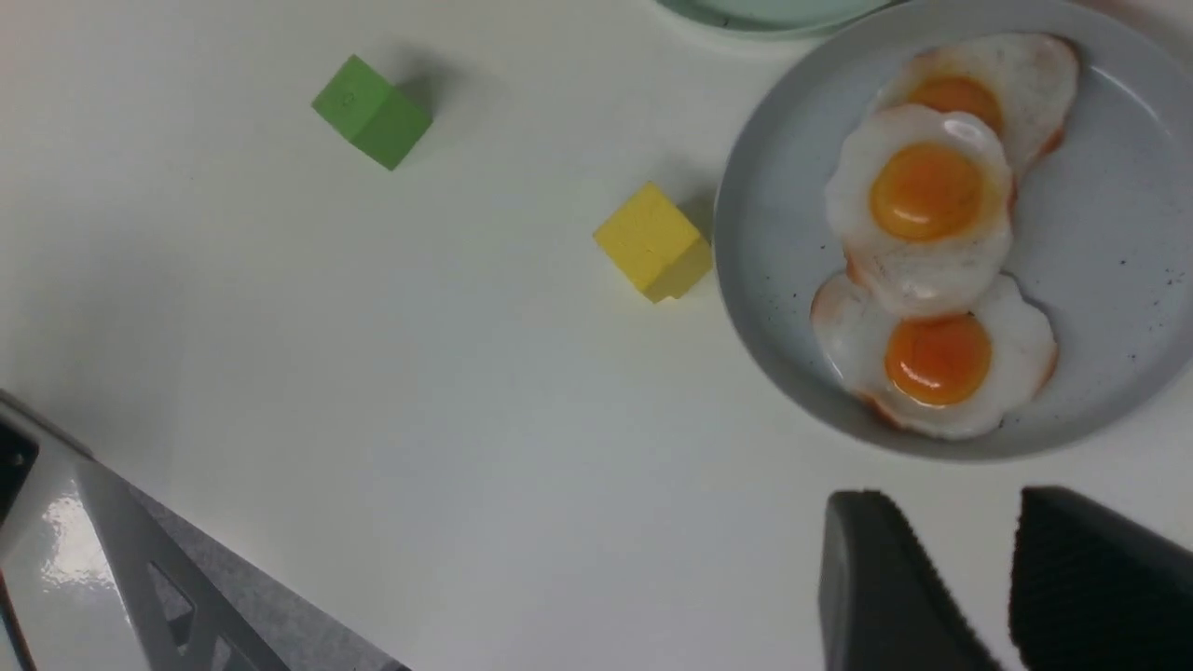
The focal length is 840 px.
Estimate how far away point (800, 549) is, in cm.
33.4
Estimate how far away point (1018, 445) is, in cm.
30.4
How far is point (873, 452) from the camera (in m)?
0.332
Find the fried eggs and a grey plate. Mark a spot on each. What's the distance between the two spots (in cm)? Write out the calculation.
Fried eggs: pixel (924, 233), depth ≈ 32.2 cm
Grey plate: pixel (1109, 233), depth ≈ 31.7 cm
Offset in the image plane ≈ 6.7 cm
Depth offset = 32.2 − 31.7 = 0.5 cm
Straight-line distance = √(offset in the image plane² + depth offset²) = √(6.7² + 0.5²) = 6.7 cm
